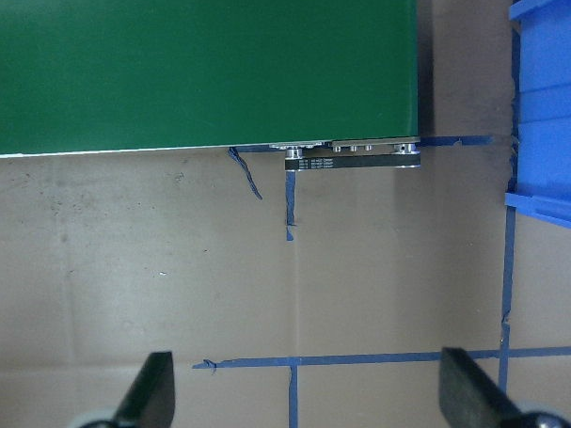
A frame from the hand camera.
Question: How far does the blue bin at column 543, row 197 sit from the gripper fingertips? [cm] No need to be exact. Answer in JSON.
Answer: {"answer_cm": 34}

